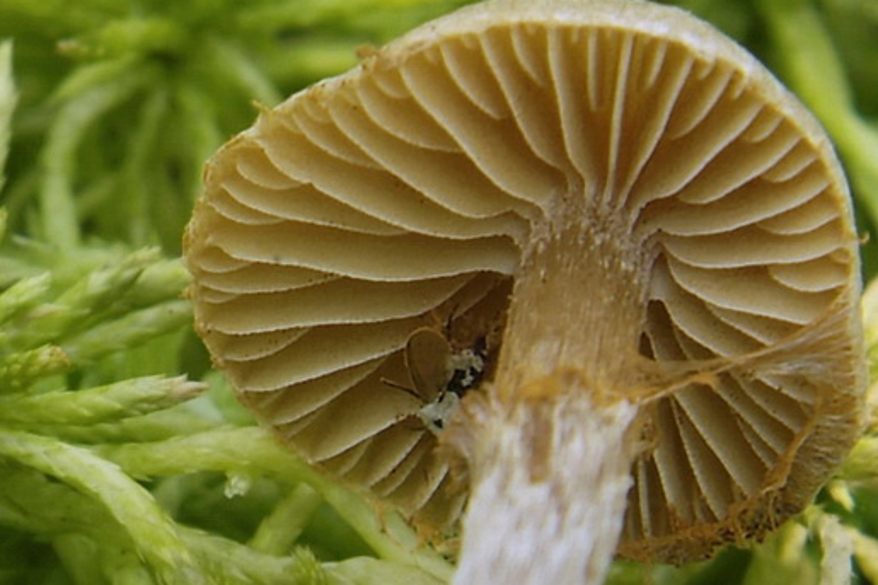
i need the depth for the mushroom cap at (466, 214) It's 6.1cm away.
